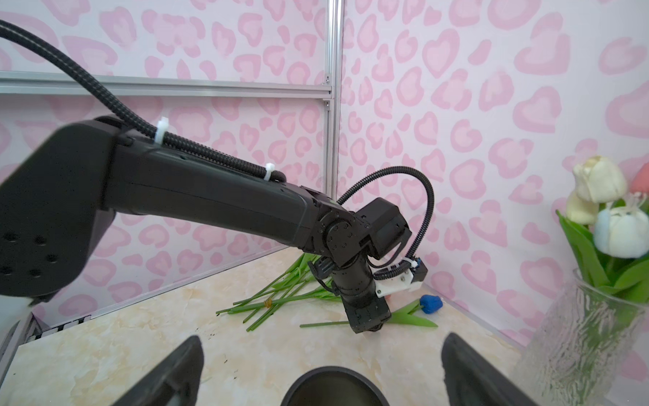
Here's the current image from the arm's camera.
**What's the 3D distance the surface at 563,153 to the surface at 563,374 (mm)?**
282 millimeters

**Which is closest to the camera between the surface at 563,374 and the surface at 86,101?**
the surface at 563,374

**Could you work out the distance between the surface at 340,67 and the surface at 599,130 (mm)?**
544 millimeters

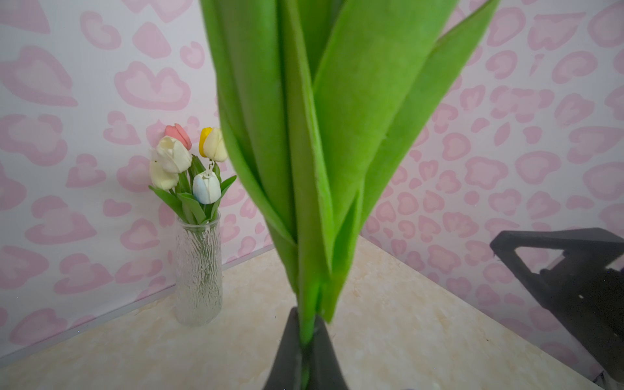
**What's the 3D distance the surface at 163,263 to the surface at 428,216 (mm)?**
724 millimeters

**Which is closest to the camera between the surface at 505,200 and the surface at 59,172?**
the surface at 59,172

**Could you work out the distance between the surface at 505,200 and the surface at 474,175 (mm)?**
87 millimeters

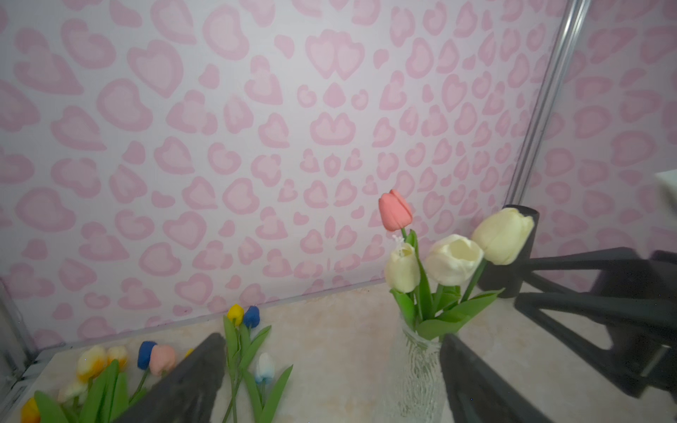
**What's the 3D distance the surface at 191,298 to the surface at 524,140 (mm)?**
960 millimeters

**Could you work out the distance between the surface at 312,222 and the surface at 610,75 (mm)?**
757 millimeters

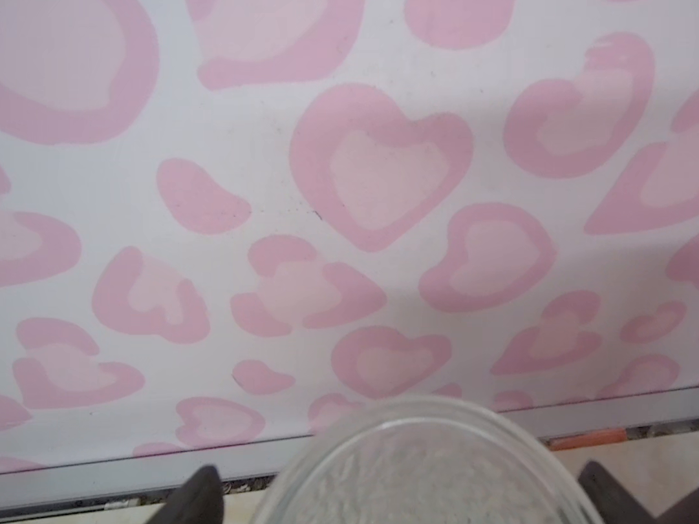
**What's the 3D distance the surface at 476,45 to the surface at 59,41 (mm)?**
137 millimeters

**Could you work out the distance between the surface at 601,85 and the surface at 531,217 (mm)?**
62 millimeters

